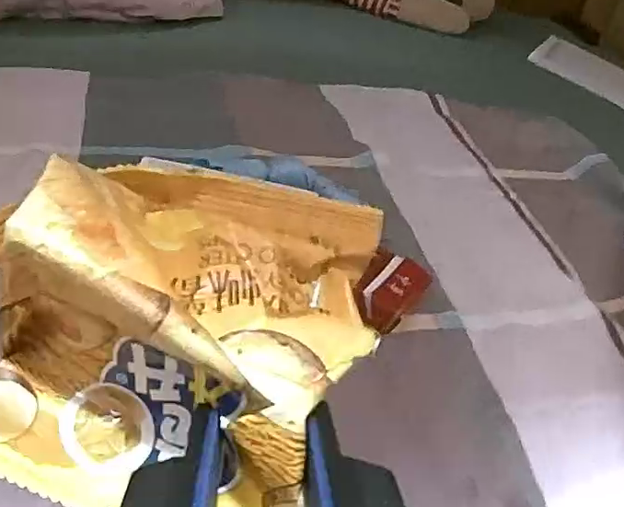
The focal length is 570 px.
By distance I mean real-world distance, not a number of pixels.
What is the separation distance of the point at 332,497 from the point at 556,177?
638mm

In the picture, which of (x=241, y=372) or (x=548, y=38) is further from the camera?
(x=548, y=38)

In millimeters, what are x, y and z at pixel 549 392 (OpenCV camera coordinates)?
(168, 94, 363)

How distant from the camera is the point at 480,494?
289 mm

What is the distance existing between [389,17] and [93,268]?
107.8 cm

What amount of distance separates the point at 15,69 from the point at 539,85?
0.865 m

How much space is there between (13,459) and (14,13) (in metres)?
0.808

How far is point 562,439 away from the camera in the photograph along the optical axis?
13.07 inches

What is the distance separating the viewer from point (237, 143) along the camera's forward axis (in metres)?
0.530

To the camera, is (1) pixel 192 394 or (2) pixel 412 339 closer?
(1) pixel 192 394

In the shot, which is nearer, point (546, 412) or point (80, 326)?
point (80, 326)

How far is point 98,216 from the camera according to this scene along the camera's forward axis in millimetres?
123

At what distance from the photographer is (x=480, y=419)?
1.092 feet

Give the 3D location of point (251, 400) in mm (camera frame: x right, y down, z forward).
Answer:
(-12, 30, 112)

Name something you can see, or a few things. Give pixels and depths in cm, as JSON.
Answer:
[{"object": "red packet", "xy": [388, 287], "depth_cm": 37.9}, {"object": "crumpled yellow chip bag", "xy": [154, 315], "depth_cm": 11.2}]

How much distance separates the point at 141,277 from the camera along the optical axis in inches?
4.66

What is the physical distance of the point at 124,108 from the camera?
1.781 feet

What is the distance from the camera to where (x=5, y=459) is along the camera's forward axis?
0.110 meters
